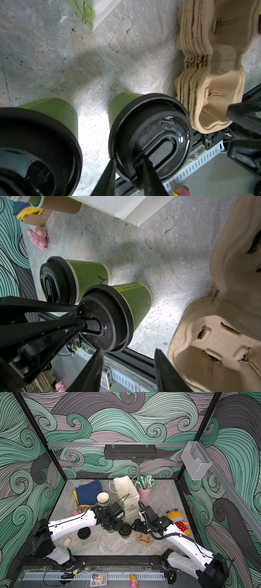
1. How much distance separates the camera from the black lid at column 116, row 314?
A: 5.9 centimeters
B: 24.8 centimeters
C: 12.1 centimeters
C: 12.1 centimeters
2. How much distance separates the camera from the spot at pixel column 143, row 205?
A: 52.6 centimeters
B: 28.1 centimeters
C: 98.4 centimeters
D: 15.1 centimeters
D: 15.1 centimeters
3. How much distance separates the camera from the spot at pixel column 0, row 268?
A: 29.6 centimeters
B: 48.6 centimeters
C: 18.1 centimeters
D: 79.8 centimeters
B: 48.6 centimeters
